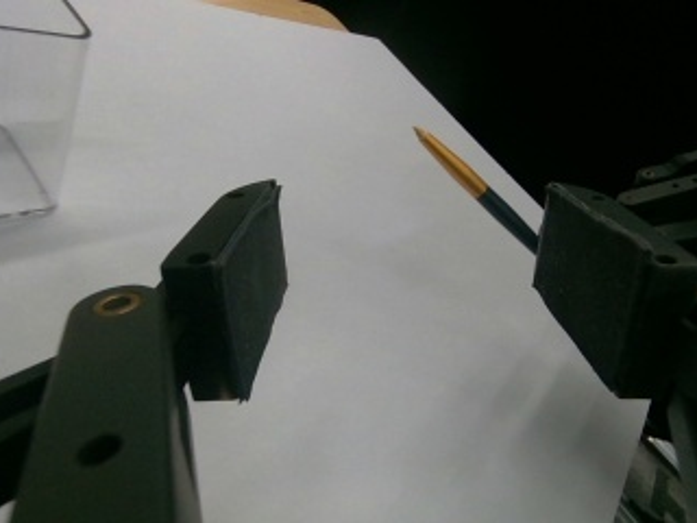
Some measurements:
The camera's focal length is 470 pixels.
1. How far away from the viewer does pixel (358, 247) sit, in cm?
about 31.1 cm
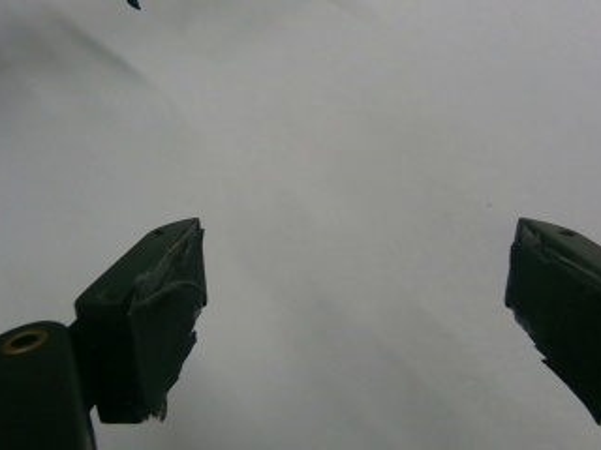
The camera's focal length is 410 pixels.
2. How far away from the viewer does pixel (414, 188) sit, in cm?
about 20.3 cm
